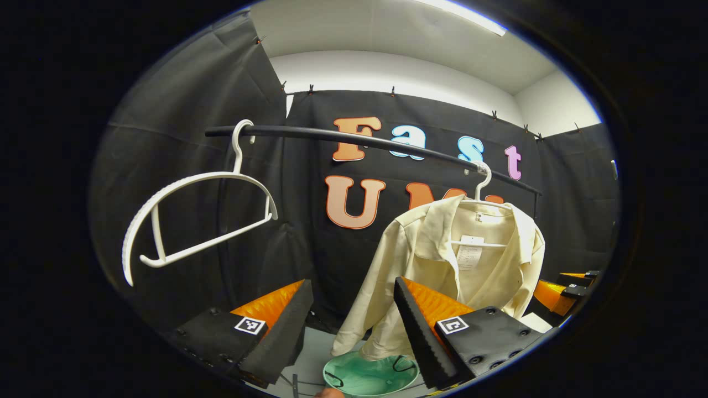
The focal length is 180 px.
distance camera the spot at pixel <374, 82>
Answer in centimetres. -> 104.7cm.
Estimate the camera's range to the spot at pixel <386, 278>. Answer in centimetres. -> 36.6cm.
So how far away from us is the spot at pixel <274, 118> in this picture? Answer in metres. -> 0.867m.
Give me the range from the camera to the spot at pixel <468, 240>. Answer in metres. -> 0.313m.
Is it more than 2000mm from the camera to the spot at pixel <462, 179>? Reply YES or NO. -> NO.
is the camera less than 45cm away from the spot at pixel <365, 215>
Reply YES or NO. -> NO.
